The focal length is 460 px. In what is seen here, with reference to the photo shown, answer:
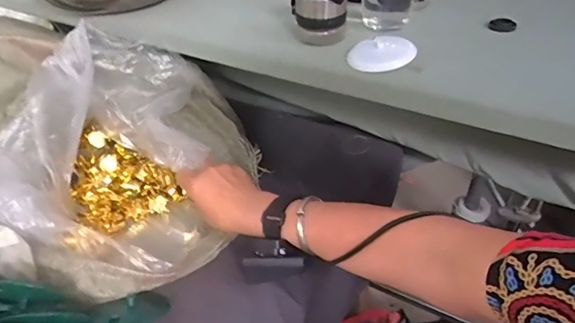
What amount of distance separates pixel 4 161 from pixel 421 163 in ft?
1.926

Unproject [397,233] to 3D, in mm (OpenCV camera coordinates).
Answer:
(96, 63, 403)

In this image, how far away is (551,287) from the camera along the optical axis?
0.957 ft

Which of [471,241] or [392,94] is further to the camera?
[392,94]

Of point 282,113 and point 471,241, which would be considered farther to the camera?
point 282,113

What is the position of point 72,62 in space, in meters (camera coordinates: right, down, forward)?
(-0.276, -0.127, 0.590)

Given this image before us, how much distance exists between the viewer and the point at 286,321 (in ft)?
1.559

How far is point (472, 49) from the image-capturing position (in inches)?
33.28

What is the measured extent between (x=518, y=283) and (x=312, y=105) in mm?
426

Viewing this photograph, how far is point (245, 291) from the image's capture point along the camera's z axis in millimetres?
488

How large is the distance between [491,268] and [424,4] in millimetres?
458

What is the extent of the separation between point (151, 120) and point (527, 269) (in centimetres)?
40.2

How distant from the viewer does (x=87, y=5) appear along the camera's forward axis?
0.659m

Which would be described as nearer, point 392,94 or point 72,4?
point 392,94

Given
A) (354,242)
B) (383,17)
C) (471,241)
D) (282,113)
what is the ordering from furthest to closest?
(282,113) > (383,17) > (354,242) > (471,241)

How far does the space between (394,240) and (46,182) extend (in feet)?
1.284

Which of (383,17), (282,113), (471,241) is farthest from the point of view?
(282,113)

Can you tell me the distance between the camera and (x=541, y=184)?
605 millimetres

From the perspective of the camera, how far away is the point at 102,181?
2.069ft

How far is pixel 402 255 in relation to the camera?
40.1 cm

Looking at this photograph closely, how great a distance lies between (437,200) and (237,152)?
75.9 cm

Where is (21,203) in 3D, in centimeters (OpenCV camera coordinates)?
(-25.5, 4.0, 44.1)

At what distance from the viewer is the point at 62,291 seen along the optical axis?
0.458 m
